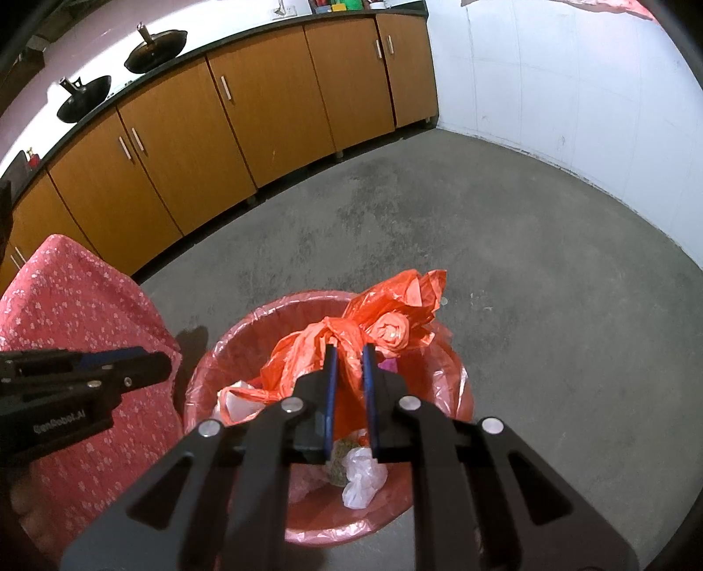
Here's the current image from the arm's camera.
- How far is pixel (195, 254) from me, looking through this camera, in centimetres? Answer in JSON.
- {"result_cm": 98.4}
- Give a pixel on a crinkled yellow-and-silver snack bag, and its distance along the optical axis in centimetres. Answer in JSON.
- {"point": null, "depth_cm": null}
- Do you have the bin in sight? Answer in JSON.
- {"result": true}
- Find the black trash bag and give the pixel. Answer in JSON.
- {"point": null}
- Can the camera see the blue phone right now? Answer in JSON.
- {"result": false}
- Where in the image do you see the knotted orange plastic bag, and how far from the camera (in centimetres)? Answer in JSON.
- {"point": [378, 316], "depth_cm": 13.7}
